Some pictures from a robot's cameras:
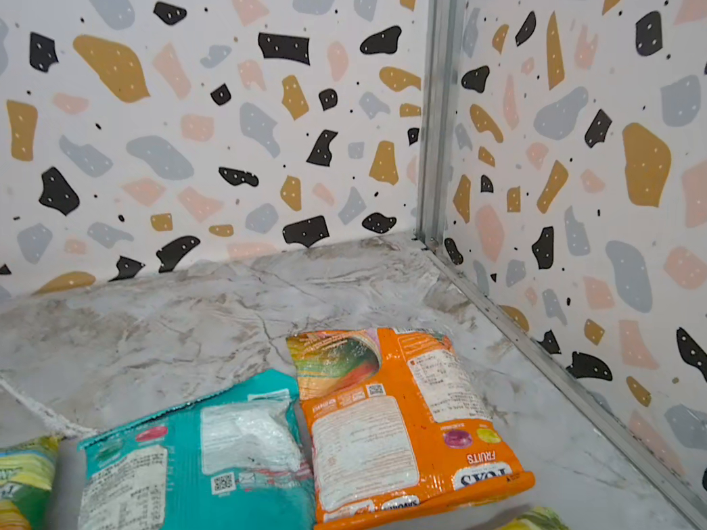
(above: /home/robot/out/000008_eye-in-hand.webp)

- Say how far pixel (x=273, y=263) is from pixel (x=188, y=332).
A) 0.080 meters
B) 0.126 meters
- B
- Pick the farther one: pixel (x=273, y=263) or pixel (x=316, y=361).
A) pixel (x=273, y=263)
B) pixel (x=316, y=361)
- A
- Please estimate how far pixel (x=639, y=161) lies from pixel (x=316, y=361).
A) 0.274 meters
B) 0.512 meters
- A
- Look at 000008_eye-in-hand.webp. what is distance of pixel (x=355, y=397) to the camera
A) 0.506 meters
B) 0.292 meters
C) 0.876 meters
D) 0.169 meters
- B
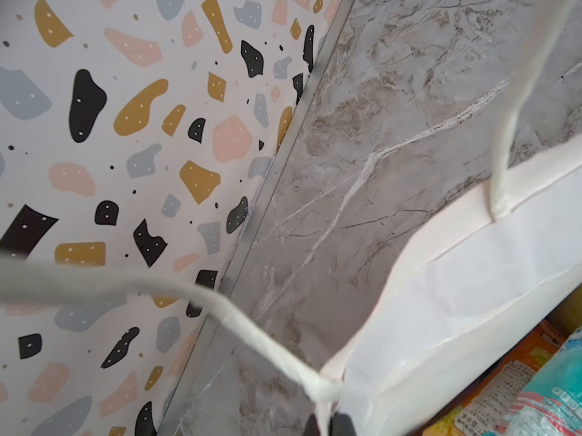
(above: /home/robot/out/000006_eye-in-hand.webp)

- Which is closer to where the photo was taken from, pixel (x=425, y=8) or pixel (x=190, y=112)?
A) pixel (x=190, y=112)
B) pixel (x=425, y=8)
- A
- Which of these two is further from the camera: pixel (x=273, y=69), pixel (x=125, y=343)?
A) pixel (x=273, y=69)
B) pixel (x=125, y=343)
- A
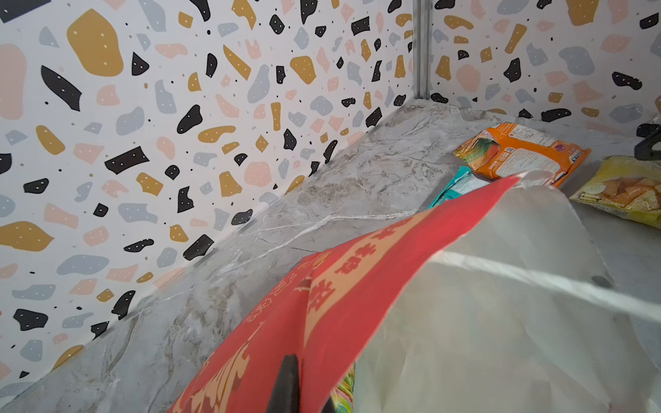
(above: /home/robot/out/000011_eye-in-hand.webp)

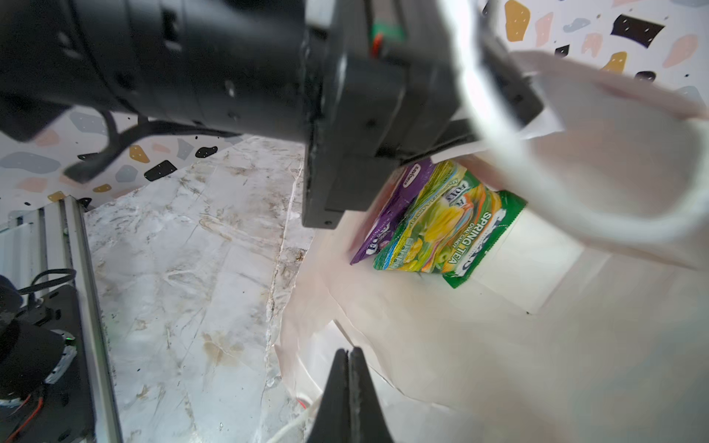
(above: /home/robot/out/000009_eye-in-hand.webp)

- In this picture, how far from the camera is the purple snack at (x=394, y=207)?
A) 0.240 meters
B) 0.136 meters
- A
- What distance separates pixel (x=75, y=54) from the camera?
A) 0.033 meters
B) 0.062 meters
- B
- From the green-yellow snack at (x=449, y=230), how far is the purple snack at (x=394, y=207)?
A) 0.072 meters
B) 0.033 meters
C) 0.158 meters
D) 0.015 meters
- A
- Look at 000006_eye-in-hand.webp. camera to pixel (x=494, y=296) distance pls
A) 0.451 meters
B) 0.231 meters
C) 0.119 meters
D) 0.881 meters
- C
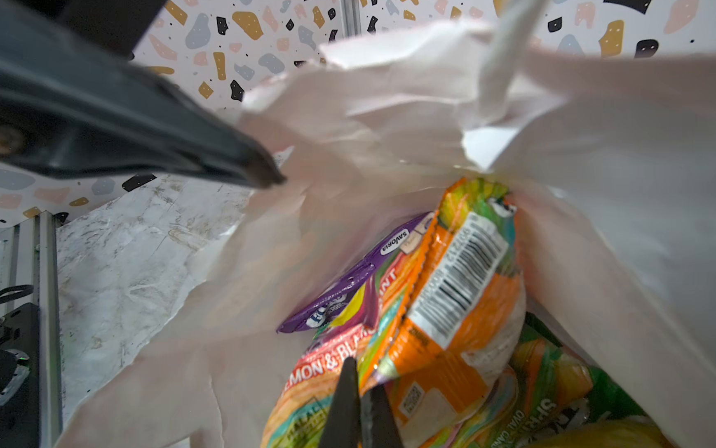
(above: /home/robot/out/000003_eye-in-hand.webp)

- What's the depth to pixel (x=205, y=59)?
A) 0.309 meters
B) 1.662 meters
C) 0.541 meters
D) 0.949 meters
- C
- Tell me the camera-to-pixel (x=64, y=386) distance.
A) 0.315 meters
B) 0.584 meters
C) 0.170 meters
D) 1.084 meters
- A
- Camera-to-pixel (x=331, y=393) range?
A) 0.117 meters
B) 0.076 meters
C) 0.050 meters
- B
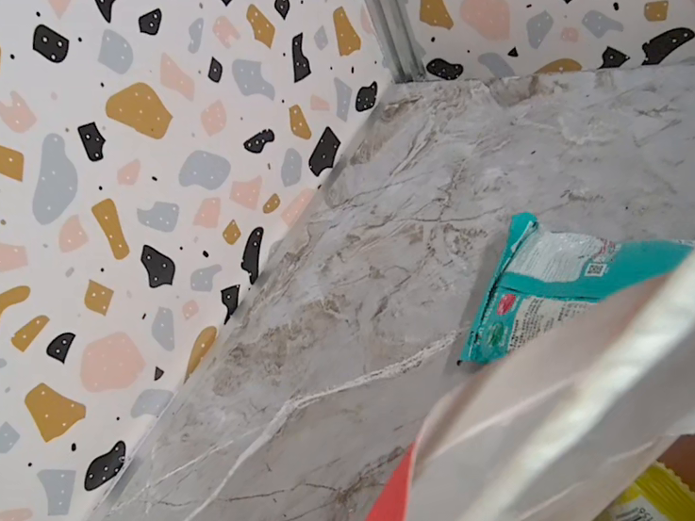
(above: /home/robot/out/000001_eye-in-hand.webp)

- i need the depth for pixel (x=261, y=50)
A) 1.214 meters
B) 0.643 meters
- B
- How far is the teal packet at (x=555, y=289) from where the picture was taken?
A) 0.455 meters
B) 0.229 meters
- A
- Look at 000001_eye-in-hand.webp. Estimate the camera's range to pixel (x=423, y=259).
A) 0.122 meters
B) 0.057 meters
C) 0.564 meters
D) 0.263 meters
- C
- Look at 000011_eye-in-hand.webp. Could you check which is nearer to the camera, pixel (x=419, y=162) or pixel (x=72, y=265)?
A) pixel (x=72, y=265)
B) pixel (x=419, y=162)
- A
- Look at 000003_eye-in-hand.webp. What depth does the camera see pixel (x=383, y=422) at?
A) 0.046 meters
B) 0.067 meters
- B
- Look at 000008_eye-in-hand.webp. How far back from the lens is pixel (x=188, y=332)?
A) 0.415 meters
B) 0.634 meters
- A
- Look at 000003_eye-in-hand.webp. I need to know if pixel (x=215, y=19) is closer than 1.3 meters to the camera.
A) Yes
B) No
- A
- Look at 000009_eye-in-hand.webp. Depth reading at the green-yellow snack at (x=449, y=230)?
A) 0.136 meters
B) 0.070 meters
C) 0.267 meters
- C
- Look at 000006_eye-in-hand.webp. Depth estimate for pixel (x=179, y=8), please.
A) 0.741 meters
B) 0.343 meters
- B
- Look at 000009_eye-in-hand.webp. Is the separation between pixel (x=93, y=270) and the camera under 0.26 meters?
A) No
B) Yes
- A
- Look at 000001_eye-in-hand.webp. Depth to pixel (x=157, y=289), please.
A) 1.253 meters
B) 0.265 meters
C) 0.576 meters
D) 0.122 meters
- C
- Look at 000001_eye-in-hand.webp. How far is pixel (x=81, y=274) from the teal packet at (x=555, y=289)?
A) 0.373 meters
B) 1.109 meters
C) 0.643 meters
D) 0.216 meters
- A
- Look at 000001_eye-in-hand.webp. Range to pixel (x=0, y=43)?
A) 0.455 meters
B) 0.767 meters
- A
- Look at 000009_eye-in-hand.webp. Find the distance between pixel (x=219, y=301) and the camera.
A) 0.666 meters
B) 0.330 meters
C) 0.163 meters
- B
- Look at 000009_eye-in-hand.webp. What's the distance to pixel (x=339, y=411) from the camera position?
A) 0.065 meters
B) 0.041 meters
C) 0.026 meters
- A
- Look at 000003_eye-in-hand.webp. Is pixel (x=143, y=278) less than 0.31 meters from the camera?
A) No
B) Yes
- A
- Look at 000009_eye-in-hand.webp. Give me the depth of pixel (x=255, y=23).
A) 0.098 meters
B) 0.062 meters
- B
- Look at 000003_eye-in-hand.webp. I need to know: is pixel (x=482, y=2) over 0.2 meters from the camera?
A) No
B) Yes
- B
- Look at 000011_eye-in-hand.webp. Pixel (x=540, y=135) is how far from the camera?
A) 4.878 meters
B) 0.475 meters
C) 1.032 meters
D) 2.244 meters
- B
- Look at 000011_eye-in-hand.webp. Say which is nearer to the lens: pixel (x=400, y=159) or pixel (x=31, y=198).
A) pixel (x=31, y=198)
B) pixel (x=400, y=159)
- A
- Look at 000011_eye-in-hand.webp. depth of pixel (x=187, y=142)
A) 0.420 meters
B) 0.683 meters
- A
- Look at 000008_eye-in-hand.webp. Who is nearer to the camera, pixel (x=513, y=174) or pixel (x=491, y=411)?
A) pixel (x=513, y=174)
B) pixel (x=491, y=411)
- B
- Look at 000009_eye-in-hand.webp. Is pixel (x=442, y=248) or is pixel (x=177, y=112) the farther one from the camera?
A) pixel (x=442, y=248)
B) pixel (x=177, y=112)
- A
